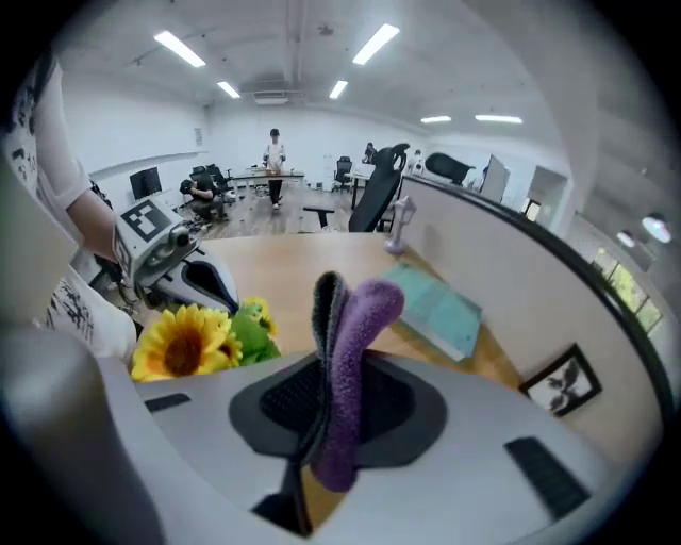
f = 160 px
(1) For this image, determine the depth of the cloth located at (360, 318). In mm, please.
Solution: Approximately 96 mm.
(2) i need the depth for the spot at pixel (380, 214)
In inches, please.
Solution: It's about 28.8 in away.
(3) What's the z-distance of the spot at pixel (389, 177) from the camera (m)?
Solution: That's 0.708 m.
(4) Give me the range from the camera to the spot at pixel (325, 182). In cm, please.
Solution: Depth: 513.0 cm.
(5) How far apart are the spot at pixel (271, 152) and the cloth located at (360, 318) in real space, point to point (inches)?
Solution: Close to 144.6 in.
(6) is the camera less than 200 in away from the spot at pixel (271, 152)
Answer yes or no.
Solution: yes
